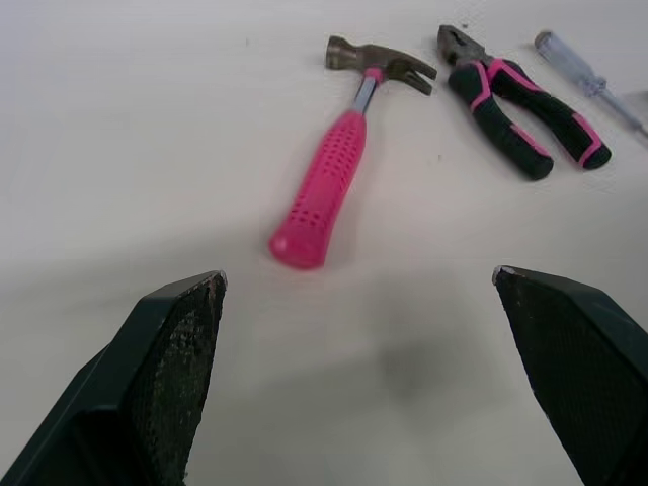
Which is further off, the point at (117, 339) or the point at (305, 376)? The point at (305, 376)
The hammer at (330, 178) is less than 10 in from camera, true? Yes
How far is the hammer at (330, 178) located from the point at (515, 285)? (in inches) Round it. Around 4 in
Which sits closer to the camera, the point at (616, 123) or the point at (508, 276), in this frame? The point at (508, 276)
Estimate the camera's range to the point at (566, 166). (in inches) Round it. Around 8 in
